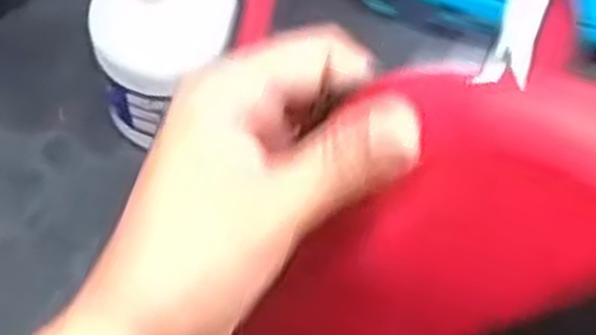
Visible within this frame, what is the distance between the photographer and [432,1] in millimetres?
570

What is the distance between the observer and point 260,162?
0.28m

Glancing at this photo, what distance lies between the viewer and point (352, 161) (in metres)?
0.27

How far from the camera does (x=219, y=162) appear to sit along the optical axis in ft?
0.93

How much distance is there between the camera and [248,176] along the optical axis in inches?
11.06

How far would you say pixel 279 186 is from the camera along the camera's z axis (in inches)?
11.00

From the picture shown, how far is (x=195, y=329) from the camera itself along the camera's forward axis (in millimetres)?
283

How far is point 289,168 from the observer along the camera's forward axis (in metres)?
0.28

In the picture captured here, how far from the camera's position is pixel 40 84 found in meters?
0.57
